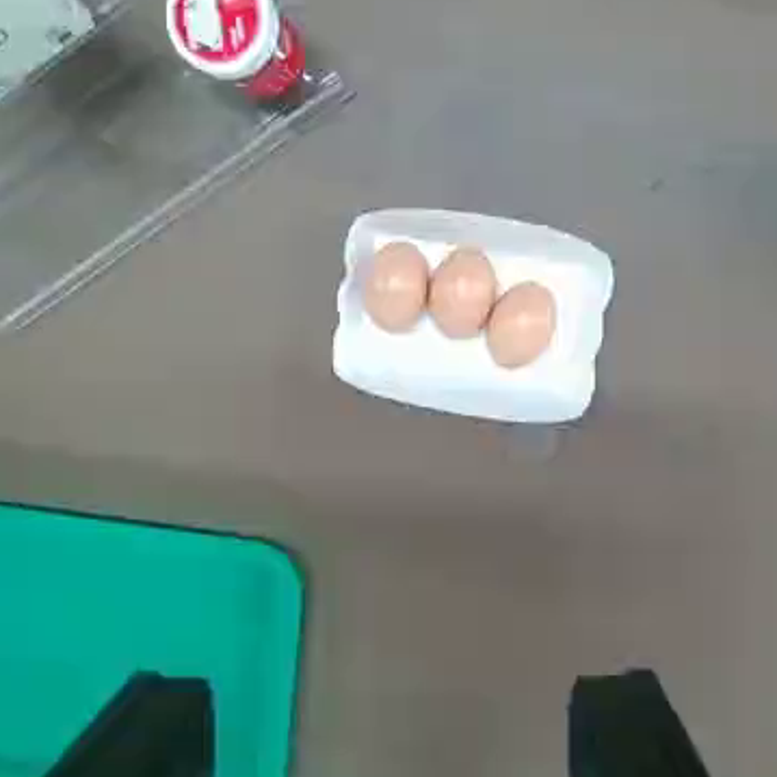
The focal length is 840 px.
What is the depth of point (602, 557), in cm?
60.4
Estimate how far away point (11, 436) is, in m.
0.602
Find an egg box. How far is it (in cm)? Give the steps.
Location: (416, 366)
Endpoints: (339, 292), (601, 336)
Span in the image = √((601 − 339)² + (336 − 292)²) = 266 px
Real span ≈ 17.5 cm
Distance = focal length × real span ÷ span in the image = 840 × 17.5 ÷ 266 = 55.3 cm
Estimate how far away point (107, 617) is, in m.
0.626
